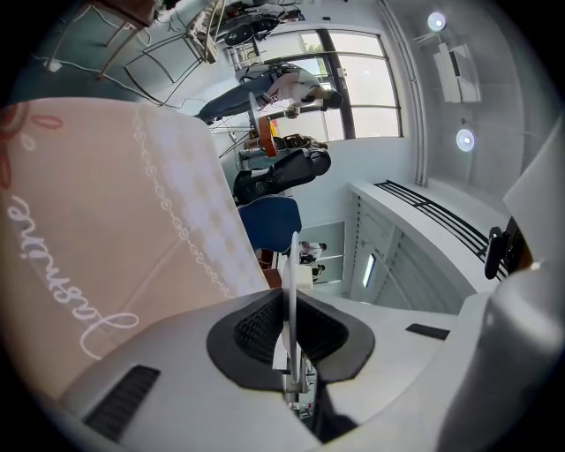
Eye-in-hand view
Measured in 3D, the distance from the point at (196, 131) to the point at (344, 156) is 12.1 ft.
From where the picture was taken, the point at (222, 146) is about 5.0 ft away.
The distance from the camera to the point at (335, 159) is 10.2 ft.
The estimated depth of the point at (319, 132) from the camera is 10.0 ft.
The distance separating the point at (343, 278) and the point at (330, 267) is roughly 3.0 ft.
